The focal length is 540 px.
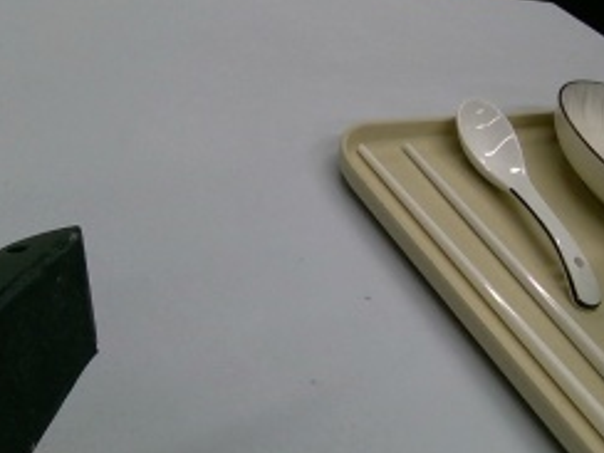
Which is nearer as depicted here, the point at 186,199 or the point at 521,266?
the point at 186,199

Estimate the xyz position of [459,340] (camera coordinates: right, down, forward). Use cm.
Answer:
(6.0, 4.3, 20.4)

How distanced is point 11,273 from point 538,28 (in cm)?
62.8

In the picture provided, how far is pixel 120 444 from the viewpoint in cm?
13.7

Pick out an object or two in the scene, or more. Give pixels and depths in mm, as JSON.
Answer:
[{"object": "chopsticks", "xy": [513, 315], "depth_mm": 212}]

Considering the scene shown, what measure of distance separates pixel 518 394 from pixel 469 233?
8.1cm

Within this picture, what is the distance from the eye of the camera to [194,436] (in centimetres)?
14.4

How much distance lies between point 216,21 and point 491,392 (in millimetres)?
265

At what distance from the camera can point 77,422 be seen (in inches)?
5.38

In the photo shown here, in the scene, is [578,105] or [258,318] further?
[578,105]

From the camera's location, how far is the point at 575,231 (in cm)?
28.5

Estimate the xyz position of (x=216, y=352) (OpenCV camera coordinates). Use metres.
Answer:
(-0.026, 0.039, 0.163)

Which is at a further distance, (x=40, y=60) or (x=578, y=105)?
(x=578, y=105)

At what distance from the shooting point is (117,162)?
0.210m

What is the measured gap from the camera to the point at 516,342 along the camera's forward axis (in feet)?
0.682

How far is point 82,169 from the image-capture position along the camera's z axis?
20.1 cm

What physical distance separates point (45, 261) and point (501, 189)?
25.8 centimetres

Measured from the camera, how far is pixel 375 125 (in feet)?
0.897
